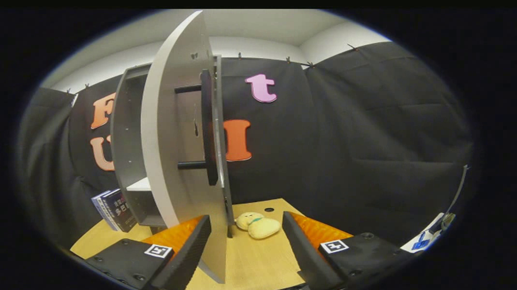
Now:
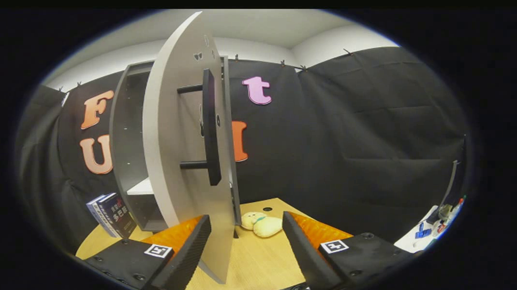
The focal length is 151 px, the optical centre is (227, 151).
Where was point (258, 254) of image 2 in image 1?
[249, 257]
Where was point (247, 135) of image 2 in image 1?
[250, 134]
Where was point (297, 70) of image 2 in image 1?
[304, 66]
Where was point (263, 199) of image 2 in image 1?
[266, 199]
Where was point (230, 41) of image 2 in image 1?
[234, 40]
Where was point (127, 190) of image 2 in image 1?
[127, 187]
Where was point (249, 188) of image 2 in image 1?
[251, 188]
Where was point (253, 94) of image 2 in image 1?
[257, 92]
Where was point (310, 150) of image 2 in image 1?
[317, 149]
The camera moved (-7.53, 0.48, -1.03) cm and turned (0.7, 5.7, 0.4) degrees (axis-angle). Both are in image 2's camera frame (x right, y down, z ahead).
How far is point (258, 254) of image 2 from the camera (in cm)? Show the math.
Match in image 1: (249, 257)
Lens distortion: too large to triangulate
Estimated depth ≈ 42.1 cm
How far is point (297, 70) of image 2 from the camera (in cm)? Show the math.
Match in image 1: (304, 66)
Lens distortion: too large to triangulate
Estimated depth ≈ 106.2 cm
